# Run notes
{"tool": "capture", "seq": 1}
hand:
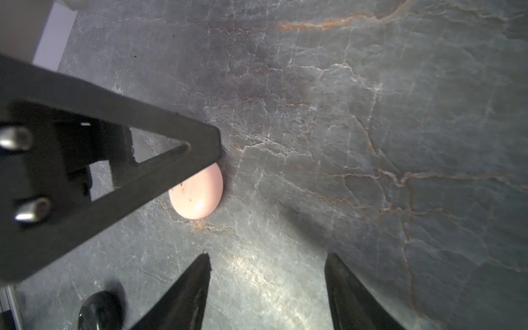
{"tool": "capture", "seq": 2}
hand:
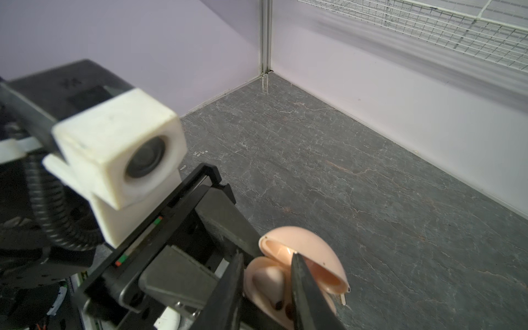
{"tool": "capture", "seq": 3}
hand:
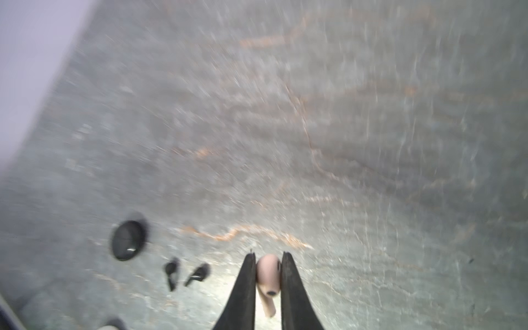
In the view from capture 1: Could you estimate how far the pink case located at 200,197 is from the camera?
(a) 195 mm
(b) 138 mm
(b)
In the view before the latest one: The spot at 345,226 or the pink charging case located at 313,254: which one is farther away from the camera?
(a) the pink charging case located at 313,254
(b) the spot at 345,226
(b)
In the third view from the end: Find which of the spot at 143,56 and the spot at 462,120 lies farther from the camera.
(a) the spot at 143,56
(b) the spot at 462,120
(a)
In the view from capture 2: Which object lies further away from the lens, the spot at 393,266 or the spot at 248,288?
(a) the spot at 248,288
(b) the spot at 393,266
(b)
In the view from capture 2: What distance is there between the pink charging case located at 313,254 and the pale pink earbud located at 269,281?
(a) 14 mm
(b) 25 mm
(b)
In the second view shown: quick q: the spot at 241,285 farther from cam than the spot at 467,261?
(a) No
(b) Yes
(a)
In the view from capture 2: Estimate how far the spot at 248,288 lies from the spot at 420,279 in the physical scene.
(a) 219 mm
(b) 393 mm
(b)
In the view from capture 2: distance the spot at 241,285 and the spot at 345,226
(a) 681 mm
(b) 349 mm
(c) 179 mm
(b)
